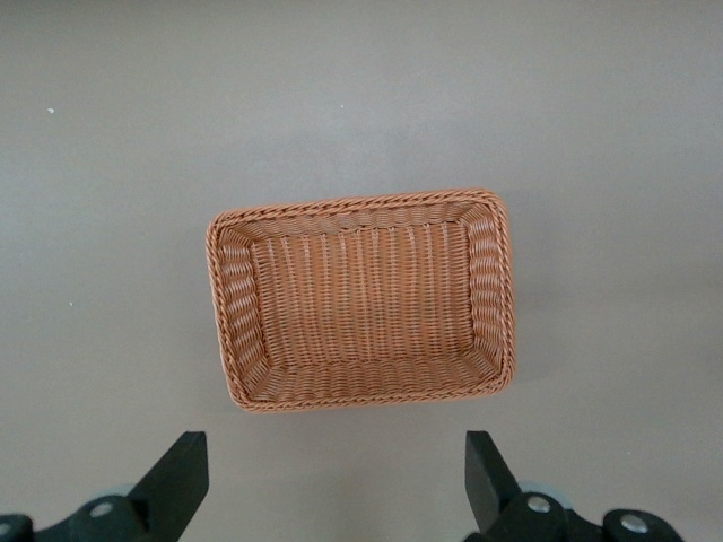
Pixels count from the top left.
- range to the spot at pixel (87, 411) (cm): 58
- distance camera to the spot at pixel (76, 127) (cm): 53
- sensor-to-spot at pixel (663, 454) distance (cm): 58
- the spot at pixel (663, 454) to the spot at pixel (76, 127) dist (cm): 86
- distance from camera to the spot at pixel (211, 120) (cm): 53
- line length the spot at pixel (87, 411) to the spot at pixel (429, 463) (cm): 46
- real distance the spot at pixel (547, 115) to the spot at pixel (211, 120) (cm): 41
